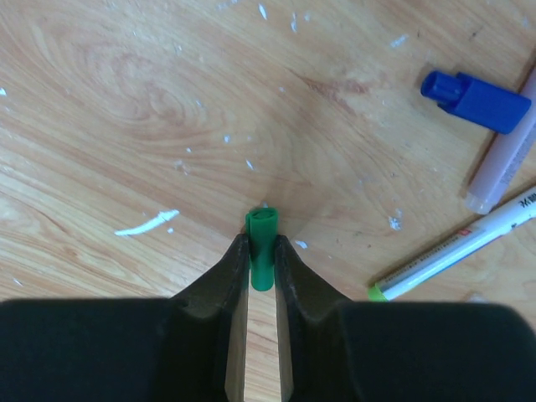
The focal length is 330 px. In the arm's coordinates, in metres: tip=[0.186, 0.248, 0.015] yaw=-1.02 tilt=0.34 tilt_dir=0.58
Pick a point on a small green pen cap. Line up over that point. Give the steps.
Small green pen cap: at (261, 221)
Spot straight below the gripper: (251, 238)
Offset right in the picture ~ 0.004 m
Offset up in the picture ~ 0.016 m
Picture right, in the arm's axes = (cos(yaw), sin(yaw)) = (cos(-1.02), sin(-1.02)) = (0.523, -0.852)
Picture up, in the arm's axes = (-sin(yaw), cos(yaw)) = (0.852, 0.523)
Move = offset right * picture right + offset up * picture up = 0.004 * (0.523, -0.852) + 0.016 * (0.852, 0.523) = (0.016, 0.005) m
Target = tip + move = (0.186, 0.248) + (0.016, 0.005) = (0.202, 0.253) m
Length of the move = sqrt(0.016**2 + 0.005**2) = 0.017 m
Lined up before the move (within 0.02 m)? 0.017 < 0.02, so yes
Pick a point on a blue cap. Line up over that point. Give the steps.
Blue cap: at (466, 96)
Spot straight below the gripper: (251, 238)
Offset right in the picture ~ 0.071 m
Offset up in the picture ~ 0.068 m
Picture right, in the arm's axes = (cos(yaw), sin(yaw)) = (cos(-1.02), sin(-1.02)) = (0.523, -0.852)
Picture up, in the arm's axes = (-sin(yaw), cos(yaw)) = (0.852, 0.523)
Move = offset right * picture right + offset up * picture up = 0.071 * (0.523, -0.852) + 0.068 * (0.852, 0.523) = (0.095, -0.025) m
Target = tip + move = (0.186, 0.248) + (0.095, -0.025) = (0.281, 0.223) m
Length of the move = sqrt(0.095**2 + (-0.025)**2) = 0.098 m
Lined up before the move (within 0.02 m)? 0.098 >= 0.02, so no
